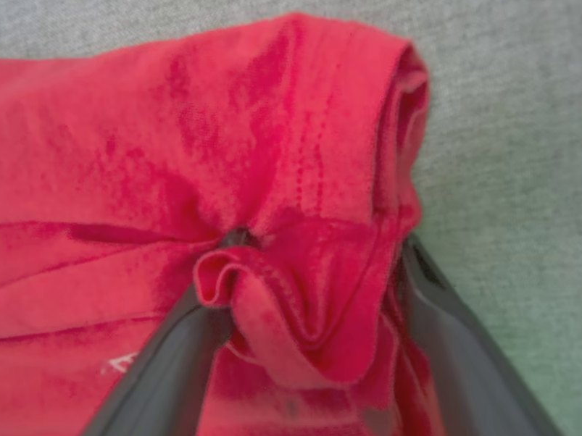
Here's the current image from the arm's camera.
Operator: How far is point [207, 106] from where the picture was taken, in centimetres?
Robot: Looks like 9.5 centimetres.
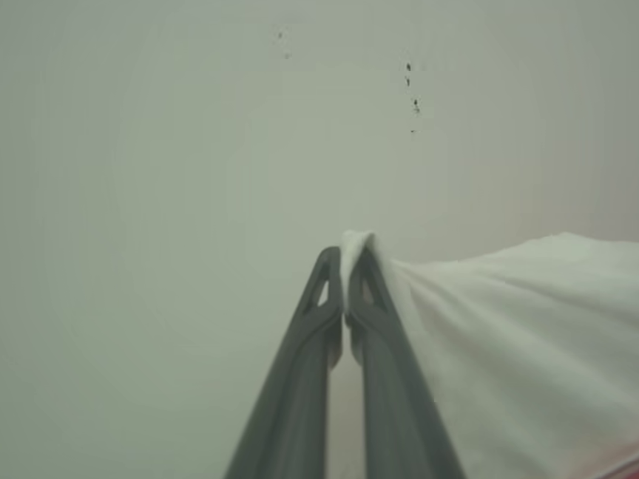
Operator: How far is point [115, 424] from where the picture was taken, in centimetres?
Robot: Looks like 26.2 centimetres.
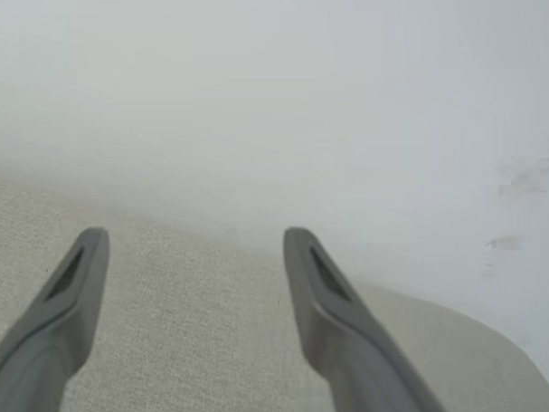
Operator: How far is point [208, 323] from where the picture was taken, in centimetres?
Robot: Looks like 35.1 centimetres.
